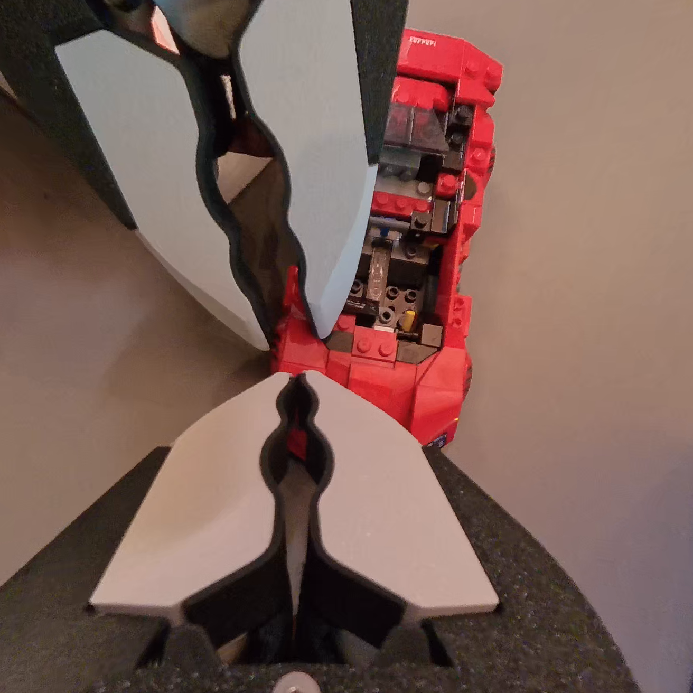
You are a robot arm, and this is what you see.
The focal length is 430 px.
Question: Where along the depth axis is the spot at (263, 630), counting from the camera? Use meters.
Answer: Roughly 0.137m from the viewpoint.

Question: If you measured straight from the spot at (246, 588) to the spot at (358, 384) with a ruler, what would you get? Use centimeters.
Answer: Best guess: 9.3cm.

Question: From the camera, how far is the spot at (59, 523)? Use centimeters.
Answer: Its depth is about 14.0cm.

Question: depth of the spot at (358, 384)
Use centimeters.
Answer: It's about 15.0cm away.

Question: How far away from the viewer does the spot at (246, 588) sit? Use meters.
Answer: Roughly 0.062m.

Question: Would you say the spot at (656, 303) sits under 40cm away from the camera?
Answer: Yes

